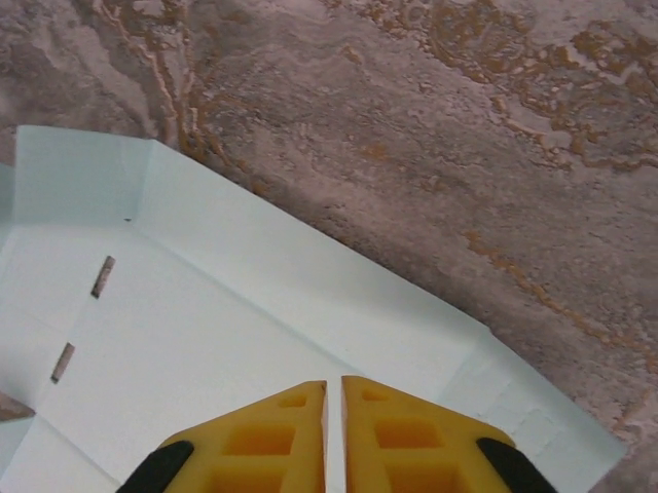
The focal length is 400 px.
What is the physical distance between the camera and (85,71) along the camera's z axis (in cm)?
18.4

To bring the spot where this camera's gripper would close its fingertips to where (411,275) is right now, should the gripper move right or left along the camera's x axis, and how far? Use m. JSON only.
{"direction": "right", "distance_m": 0.028}

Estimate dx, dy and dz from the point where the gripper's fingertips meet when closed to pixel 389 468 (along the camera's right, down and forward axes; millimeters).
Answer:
(7, -3, -36)

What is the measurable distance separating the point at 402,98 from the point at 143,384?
15.8cm

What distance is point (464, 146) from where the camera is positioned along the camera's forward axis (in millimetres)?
142

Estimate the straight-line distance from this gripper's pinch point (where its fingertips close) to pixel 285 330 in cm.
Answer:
6.5

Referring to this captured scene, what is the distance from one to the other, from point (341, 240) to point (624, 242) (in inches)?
3.69

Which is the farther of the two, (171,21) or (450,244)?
(171,21)

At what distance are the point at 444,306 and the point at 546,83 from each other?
84 millimetres

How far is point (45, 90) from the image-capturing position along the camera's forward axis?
19.0 centimetres

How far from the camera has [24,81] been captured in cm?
19.3

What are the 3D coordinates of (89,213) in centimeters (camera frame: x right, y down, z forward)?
(-10.0, -1.4, 16.6)

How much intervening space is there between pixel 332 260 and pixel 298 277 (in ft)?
0.049

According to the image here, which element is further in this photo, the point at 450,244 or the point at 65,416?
the point at 65,416

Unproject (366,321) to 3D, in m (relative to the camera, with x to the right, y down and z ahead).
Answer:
(0.013, 0.028, 0.148)

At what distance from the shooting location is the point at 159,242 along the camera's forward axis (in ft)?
0.560

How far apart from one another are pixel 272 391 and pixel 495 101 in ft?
0.443

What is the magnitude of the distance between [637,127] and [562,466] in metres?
0.108

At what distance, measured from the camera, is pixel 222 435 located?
66 millimetres

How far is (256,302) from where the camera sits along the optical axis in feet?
0.523

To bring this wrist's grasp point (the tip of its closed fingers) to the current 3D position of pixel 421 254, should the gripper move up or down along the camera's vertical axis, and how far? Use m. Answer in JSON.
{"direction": "up", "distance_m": 0.033}

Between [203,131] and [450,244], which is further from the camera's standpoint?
[203,131]

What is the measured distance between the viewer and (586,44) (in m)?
0.133

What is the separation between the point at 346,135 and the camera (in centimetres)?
15.3

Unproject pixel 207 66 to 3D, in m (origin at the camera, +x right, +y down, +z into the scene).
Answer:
(-0.052, -0.076, 0.168)
